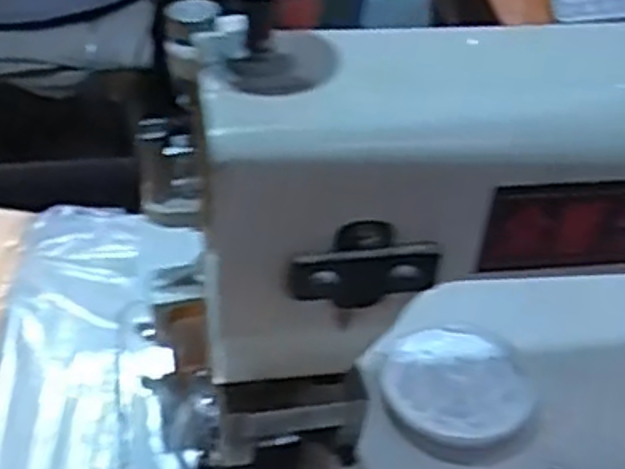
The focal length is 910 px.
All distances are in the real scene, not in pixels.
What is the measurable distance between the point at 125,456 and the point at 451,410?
0.189 meters

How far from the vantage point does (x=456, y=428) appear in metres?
0.522

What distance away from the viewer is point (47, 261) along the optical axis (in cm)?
67.7

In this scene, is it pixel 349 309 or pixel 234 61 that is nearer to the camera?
pixel 234 61

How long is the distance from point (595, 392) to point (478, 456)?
89mm

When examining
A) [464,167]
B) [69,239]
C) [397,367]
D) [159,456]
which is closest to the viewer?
[464,167]

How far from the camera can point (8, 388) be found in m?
0.599

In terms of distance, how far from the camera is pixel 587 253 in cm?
37.5

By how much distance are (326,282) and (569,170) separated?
4.00 inches

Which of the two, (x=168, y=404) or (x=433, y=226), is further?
(x=168, y=404)

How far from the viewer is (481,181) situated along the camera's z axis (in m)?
0.341

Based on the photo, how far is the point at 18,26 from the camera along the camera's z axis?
1.325 m

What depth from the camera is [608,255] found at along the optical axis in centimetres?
37.7

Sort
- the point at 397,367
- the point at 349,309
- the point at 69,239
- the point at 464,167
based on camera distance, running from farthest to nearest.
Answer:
the point at 69,239 → the point at 397,367 → the point at 349,309 → the point at 464,167

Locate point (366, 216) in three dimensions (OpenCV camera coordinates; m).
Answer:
(0.021, -0.007, 0.348)

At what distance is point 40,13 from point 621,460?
42.59 inches

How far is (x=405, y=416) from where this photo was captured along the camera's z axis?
1.718ft

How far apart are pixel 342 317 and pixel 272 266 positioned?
0.149 ft

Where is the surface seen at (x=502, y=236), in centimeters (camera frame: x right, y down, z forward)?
(7.7, 0.1, 37.0)

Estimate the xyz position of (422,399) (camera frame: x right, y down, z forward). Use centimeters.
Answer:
(6.5, 9.8, 53.7)

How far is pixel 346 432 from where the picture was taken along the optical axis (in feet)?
1.516

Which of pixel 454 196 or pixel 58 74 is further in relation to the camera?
pixel 58 74

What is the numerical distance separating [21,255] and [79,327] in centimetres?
8.6
